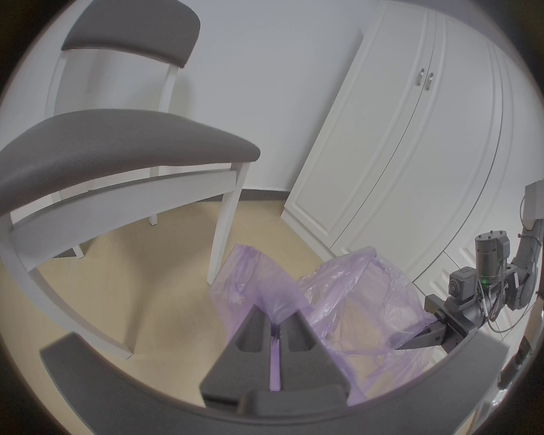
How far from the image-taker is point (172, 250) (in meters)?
0.48

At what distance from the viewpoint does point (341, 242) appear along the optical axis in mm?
694

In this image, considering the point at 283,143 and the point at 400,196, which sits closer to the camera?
the point at 400,196

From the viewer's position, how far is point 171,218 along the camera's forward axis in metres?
0.59

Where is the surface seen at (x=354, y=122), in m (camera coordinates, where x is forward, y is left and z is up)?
(0.578, -0.391, 0.460)

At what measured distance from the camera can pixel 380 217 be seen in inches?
21.72

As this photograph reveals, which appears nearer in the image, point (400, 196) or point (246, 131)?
point (400, 196)

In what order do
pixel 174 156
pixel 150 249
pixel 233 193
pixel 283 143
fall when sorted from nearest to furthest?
pixel 174 156 < pixel 233 193 < pixel 150 249 < pixel 283 143

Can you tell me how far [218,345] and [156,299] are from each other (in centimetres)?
21.8

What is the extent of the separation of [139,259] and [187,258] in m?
0.17

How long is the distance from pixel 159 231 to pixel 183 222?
121mm

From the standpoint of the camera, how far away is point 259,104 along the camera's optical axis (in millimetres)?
643

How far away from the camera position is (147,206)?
0.421 ft

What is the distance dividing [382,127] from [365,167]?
0.20 meters

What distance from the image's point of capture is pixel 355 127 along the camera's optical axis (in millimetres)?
580

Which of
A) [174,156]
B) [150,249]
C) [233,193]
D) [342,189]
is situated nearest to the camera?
[174,156]

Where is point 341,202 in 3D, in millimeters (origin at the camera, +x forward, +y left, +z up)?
(680, -335, 73)

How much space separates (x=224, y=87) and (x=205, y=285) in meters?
0.80

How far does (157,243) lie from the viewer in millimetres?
468

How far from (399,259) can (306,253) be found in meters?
0.46

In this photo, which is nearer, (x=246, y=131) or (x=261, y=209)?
(x=246, y=131)

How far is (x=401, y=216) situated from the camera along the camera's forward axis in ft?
1.60

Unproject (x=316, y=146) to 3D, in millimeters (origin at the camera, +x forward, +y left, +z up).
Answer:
(749, -239, 394)
